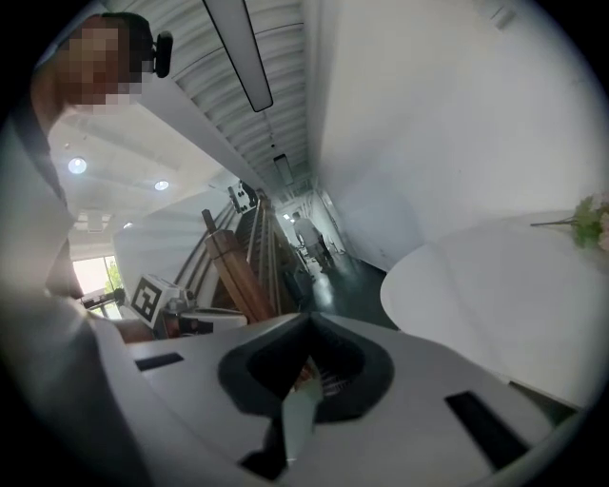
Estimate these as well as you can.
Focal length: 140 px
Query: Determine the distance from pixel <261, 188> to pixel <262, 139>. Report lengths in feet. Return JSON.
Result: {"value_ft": 4.2}
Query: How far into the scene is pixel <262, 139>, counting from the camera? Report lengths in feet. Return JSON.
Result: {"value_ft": 6.1}
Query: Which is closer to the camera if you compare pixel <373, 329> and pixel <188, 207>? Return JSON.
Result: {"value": "pixel <373, 329>"}
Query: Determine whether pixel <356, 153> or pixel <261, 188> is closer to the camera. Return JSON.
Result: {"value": "pixel <356, 153>"}
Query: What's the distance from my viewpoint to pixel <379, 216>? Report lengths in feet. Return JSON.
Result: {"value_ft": 4.6}
